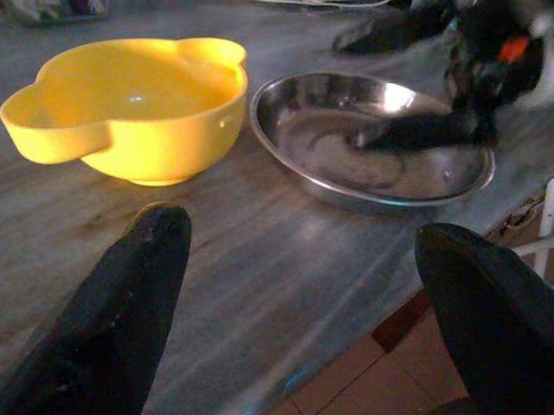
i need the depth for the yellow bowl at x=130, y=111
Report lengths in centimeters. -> About 23.9 cm.
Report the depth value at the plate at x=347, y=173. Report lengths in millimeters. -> About 233 mm.
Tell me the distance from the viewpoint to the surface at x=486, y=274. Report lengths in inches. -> About 2.8 in.
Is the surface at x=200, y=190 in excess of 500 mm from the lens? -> Nope.
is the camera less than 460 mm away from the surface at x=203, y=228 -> Yep.
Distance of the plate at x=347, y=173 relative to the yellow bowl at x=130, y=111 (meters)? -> About 0.153 m.
